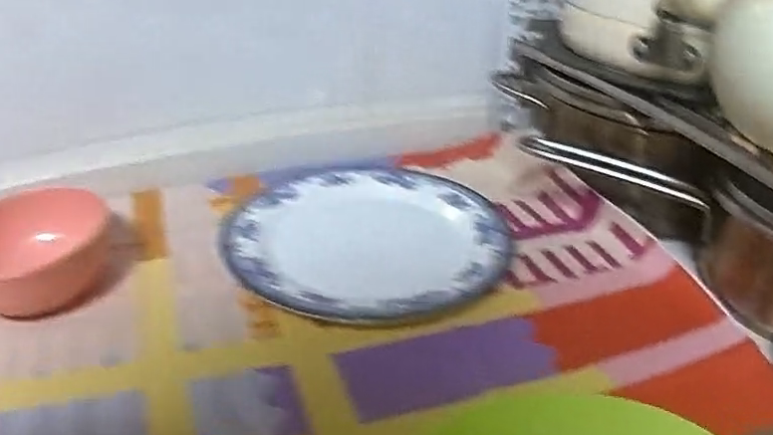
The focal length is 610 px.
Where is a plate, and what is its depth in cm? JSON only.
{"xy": [332, 244], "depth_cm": 45.9}
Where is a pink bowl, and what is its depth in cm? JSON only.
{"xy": [21, 235], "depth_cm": 43.8}
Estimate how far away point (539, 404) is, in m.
0.292
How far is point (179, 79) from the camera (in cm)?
49.6
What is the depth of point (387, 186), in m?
0.519
